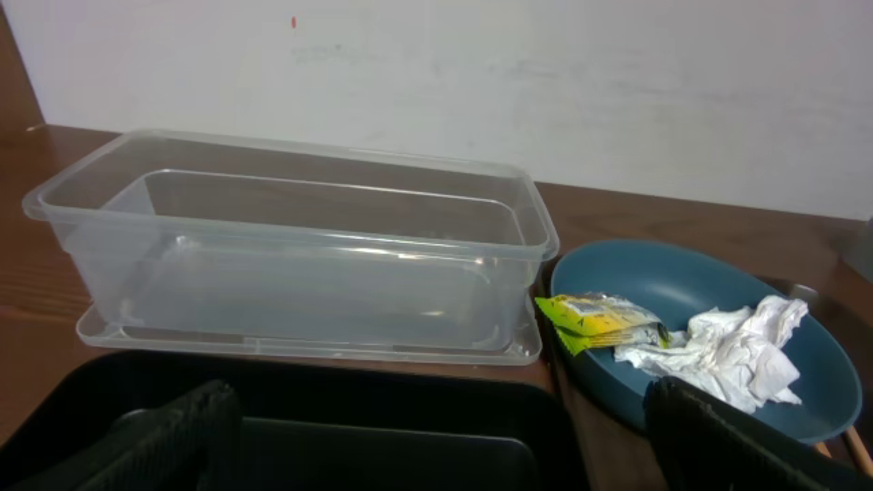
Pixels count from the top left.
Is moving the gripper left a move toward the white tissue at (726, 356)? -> No.
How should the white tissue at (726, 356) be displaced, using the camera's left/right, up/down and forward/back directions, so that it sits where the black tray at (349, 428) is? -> Left by 10.2 in, then down by 1.2 in, then back by 1.8 in.
